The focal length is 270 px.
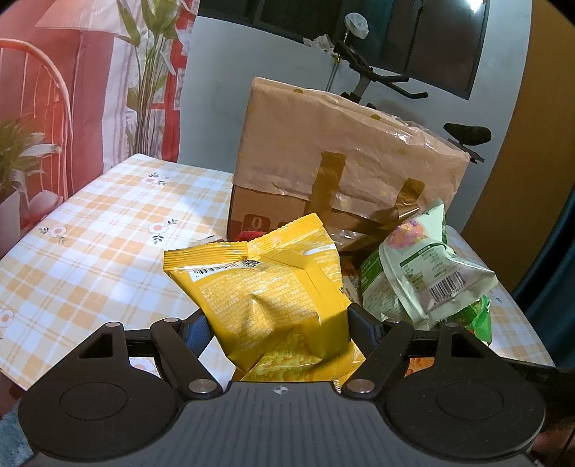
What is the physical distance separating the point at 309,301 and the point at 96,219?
1.225 ft

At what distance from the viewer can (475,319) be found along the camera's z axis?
244mm

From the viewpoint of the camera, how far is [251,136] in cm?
29.1

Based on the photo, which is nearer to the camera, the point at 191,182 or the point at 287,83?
the point at 191,182

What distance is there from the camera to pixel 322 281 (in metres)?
0.140

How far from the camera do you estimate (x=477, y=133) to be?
853 millimetres

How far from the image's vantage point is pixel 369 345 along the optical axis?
103 mm

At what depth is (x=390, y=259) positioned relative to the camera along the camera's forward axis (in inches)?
10.19

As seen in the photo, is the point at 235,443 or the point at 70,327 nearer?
the point at 235,443

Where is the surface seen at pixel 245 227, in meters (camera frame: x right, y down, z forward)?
(-0.047, -0.022, 0.359)

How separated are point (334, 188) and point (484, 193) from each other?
758 millimetres

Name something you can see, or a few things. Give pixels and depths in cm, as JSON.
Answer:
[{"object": "yellow snack bag", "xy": [272, 298], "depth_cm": 12.7}]

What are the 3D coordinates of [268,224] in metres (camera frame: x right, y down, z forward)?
(-0.016, -0.025, 0.355)

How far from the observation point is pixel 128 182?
1.517 feet

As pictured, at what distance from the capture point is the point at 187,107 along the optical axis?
3.437 ft

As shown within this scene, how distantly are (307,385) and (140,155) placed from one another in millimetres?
694

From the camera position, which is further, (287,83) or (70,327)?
(287,83)

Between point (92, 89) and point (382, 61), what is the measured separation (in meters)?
1.779
